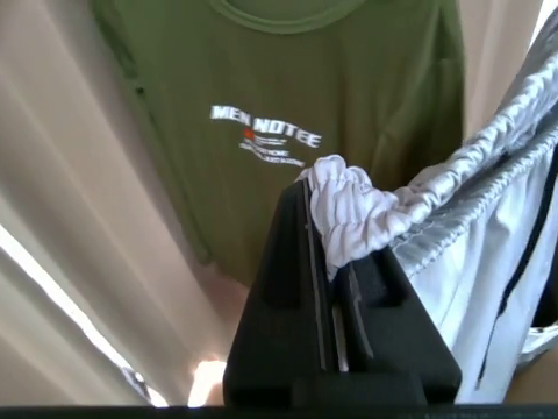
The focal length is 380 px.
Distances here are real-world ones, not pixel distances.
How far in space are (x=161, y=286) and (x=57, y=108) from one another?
0.403 m

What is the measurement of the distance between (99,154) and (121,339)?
402 millimetres

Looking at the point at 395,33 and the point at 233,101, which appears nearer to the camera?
the point at 395,33

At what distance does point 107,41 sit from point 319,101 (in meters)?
0.306

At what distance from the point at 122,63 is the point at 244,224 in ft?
1.027

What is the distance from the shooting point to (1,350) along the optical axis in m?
0.670

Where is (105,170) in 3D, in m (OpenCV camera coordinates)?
(-0.280, -0.063, 0.617)

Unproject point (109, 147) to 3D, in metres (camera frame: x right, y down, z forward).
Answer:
(-0.265, -0.097, 0.601)

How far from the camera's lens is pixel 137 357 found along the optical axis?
838 mm

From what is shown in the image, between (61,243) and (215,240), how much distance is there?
0.261m

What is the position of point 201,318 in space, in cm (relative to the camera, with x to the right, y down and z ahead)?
(-18.4, 25.7, 90.4)

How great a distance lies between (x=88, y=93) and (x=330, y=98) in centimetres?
34.9

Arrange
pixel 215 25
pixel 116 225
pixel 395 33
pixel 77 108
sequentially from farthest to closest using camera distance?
pixel 116 225
pixel 77 108
pixel 215 25
pixel 395 33

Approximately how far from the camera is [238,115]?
52.7 cm

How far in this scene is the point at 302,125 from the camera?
1.576 feet

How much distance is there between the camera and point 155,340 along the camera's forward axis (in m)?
0.851

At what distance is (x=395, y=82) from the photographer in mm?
380

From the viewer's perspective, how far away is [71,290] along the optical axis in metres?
0.675

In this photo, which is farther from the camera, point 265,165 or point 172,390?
point 172,390

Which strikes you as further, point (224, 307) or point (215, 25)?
point (224, 307)

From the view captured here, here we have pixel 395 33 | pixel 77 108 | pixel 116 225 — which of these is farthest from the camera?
pixel 116 225

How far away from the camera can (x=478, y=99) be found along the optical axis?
3.585ft

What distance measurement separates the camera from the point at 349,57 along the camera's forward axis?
1.286 ft
